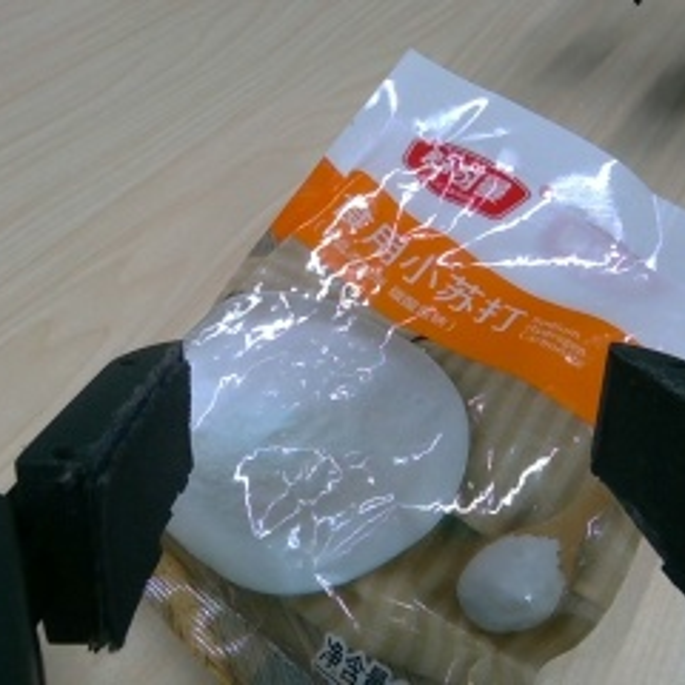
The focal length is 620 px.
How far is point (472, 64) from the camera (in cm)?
34.0
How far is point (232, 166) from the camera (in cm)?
28.8
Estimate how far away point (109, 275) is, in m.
0.246
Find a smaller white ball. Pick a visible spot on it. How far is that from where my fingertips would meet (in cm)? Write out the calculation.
Where the fingertips would meet: at (392, 383), depth ≈ 11.4 cm
Smaller white ball: at (509, 583), depth ≈ 14.3 cm
Ahead = object depth - fingertip depth = 14.3 - 11.4 = 2.9 cm
Right of the fingertips ≈ 3.0 cm
Down from the fingertips ≈ 4.8 cm
Distance = √(ahead² + right² + down²) = √(2.9² + 3.0² + 4.8²) = 6.4 cm
